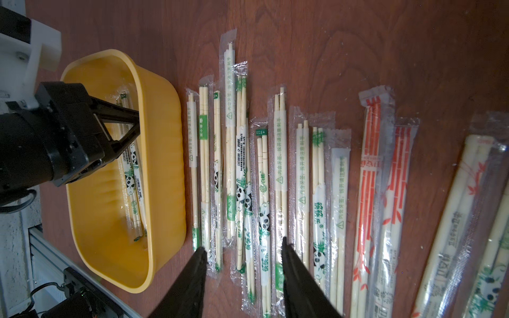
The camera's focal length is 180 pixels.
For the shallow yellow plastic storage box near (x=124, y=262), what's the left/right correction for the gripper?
left 16.6cm
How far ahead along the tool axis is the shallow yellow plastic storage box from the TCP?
roughly 9.1cm
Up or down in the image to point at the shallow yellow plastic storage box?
down
